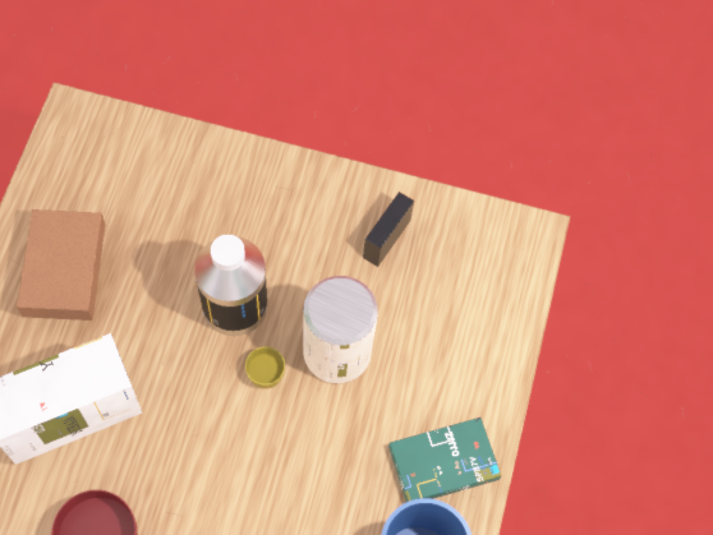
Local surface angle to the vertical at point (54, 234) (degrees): 90 deg
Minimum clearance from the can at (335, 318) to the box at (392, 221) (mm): 66 mm
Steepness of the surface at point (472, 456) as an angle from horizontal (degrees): 0 deg
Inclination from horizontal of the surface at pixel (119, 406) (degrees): 90 deg
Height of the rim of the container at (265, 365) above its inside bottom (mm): 15 mm
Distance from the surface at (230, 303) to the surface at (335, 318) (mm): 104 mm
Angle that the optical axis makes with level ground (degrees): 67 deg
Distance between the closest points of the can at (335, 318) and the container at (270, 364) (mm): 20 mm
